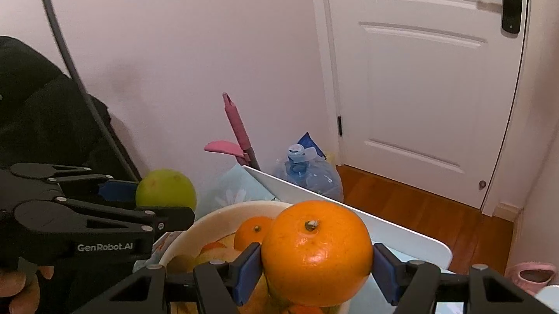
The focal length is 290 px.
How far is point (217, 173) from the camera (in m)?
0.932
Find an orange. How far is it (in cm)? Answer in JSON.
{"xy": [316, 248], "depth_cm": 11.3}
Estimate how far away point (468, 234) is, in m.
1.135
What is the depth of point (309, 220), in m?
0.122
